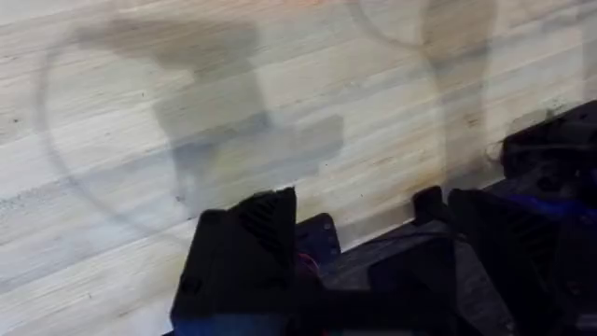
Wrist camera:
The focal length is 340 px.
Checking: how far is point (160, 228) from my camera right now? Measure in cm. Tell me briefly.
The distance from the camera to point (160, 228) is 38 centimeters.
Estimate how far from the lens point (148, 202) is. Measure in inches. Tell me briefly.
The camera sees point (148, 202) at a depth of 15 inches.
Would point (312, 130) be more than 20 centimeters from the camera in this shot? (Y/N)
Y
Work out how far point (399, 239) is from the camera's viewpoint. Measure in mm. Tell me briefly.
The camera sees point (399, 239) at a depth of 499 millimeters.
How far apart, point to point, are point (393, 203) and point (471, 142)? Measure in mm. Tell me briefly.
The distance from point (393, 203) to point (471, 142) is 148 millimeters.
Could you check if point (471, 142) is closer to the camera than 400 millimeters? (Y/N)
N
